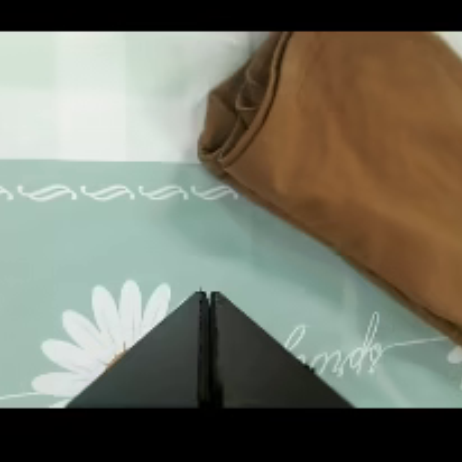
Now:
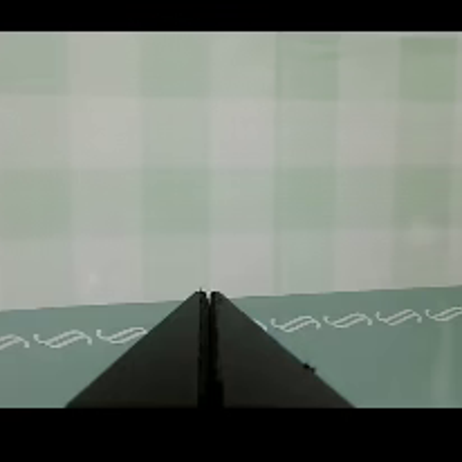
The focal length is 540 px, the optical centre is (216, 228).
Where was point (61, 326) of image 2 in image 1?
[46, 179]
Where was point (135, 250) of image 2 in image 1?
[119, 108]
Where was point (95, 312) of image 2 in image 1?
[80, 168]
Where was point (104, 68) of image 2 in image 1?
out of view
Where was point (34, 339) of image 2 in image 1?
[18, 191]
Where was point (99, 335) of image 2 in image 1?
[84, 191]
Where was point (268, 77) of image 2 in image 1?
out of view
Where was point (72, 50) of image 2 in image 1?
out of view
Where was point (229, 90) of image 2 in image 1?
out of view
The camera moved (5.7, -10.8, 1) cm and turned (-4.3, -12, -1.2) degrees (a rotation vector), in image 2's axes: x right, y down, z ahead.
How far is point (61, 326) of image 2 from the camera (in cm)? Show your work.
Same point in image 1: (46, 179)
Lens distortion: small
Without the rotation = (46, 179) rotated by (4.3, 12, 1.2) degrees = (165, 138)
Shift in y = 138 - 326 = -188 px
Pixels from centre = 138 - 228 = -90 px
Depth = (focal length · move down - pixels from centre · move ahead) / shift = (540 · (-10.8) - (-90) · 1) / (-188) = (-5832 - (-90)) / (-188) = -5742 / (-188) = 30.5 cm
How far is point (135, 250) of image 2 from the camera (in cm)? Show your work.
Same point in image 1: (119, 108)
Lens distortion: small
Without the rotation = (119, 108) rotated by (4.3, 12, 1.2) degrees = (235, 66)
Shift in y = 66 - 250 = -184 px
Pixels from centre = 66 - 228 = -162 px
Depth = (focal length · move down - pixels from centre · move ahead) / shift = (540 · (-10.8) - (-162) · 1) / (-184) = (-5832 - (-162)) / (-184) = -5670 / (-184) = 30.8 cm
